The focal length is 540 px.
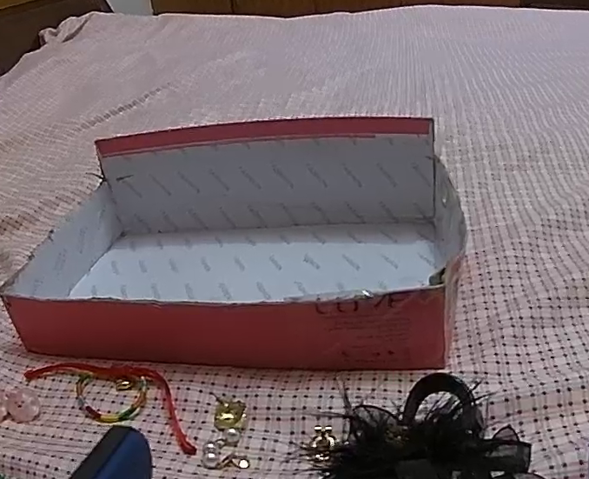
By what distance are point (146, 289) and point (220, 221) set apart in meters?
0.096

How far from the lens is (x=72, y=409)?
269 mm

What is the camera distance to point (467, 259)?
0.343m

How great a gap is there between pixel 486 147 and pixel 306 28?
2.695 ft

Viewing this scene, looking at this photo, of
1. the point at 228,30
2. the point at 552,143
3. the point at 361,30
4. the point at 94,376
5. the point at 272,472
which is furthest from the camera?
the point at 228,30

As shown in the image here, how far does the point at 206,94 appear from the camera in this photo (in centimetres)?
78.8

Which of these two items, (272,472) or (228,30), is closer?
(272,472)

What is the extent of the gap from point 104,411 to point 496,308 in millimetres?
231

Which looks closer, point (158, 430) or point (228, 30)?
point (158, 430)

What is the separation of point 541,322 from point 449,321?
0.202ft

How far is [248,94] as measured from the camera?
75.3cm

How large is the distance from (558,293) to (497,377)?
0.073m

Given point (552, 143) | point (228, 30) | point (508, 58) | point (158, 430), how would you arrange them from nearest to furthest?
point (158, 430), point (552, 143), point (508, 58), point (228, 30)

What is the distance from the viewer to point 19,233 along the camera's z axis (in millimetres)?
474

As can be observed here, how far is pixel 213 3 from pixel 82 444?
7.739 ft

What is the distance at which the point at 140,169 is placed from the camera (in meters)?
0.426

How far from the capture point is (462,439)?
6.48 inches

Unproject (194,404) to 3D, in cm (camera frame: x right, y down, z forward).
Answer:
(-5.3, 8.3, 26.2)

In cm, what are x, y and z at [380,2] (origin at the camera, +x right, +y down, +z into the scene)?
(34.2, -103.7, 213.9)

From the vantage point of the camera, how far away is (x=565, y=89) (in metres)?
0.612

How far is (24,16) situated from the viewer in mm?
1313

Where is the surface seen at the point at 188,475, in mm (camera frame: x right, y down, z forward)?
(-49, 102, 216)

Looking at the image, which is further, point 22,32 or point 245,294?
point 22,32
